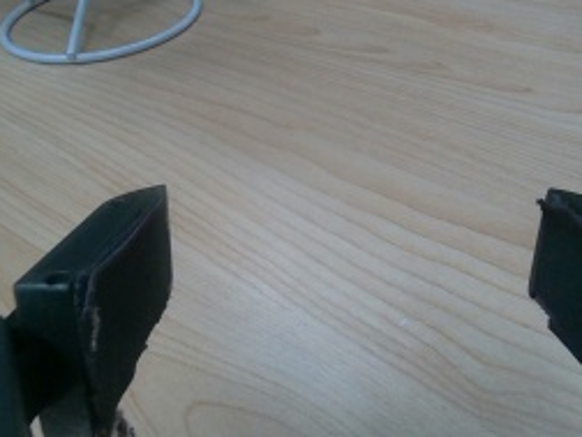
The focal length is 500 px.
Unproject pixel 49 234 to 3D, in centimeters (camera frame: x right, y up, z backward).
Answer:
(-9.7, -0.6, -20.4)

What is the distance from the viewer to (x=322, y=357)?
16.0 cm

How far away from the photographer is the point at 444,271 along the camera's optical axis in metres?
0.180

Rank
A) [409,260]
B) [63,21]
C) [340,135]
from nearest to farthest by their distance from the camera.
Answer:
1. [409,260]
2. [340,135]
3. [63,21]

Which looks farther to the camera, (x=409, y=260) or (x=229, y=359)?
(x=409, y=260)

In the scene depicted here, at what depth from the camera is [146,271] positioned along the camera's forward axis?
86 mm

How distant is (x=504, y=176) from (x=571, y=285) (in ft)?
0.455

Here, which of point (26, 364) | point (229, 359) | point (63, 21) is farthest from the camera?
point (63, 21)

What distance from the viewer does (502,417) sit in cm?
14.3

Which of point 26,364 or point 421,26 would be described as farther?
point 421,26

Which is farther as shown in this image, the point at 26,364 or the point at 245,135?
the point at 245,135

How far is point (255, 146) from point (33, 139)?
0.371ft

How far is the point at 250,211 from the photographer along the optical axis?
0.207 m

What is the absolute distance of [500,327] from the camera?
6.42 inches

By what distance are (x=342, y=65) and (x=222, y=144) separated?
0.093 m

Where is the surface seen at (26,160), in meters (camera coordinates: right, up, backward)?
(-0.126, 0.028, -0.240)

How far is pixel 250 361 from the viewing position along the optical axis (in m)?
0.160

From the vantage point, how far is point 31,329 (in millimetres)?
67

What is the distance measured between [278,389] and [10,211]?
0.142 meters

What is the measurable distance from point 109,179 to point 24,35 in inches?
7.16

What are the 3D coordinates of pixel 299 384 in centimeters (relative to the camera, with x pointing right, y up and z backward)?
(0.3, -5.0, -15.4)

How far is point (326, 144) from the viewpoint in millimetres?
235

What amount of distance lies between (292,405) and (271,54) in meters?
0.216
